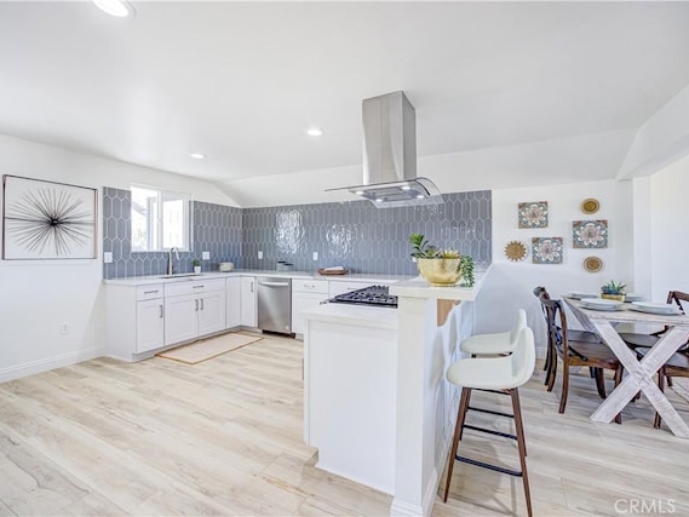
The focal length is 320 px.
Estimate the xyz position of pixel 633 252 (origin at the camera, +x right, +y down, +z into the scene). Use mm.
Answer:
(2970, -63, 3213)

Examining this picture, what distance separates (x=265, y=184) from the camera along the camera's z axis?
484 cm

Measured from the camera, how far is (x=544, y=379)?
3.03 metres

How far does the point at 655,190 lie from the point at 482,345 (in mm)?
3164

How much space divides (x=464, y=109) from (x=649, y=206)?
7.92 feet

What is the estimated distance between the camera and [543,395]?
269 centimetres

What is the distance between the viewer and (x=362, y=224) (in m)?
4.74

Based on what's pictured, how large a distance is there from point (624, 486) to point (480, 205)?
2.95 meters

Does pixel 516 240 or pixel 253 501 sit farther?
pixel 516 240

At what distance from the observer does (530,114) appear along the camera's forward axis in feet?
8.06

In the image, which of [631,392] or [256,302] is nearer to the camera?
[631,392]

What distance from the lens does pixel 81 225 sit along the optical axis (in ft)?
11.8

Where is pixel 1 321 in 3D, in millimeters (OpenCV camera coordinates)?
(-3125, 575, 3084)

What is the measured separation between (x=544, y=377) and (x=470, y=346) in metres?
1.60

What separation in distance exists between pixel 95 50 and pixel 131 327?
277cm

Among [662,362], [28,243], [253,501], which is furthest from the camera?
[28,243]

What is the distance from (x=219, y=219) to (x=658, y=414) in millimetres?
5513

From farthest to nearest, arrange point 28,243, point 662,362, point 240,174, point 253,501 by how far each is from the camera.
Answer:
point 240,174 > point 28,243 > point 662,362 > point 253,501

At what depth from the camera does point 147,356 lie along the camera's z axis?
12.3 ft

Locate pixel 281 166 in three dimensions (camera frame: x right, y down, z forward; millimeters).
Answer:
(-781, -1156, 4102)

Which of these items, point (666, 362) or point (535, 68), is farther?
point (666, 362)

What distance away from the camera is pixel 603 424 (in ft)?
7.36

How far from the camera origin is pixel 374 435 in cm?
164
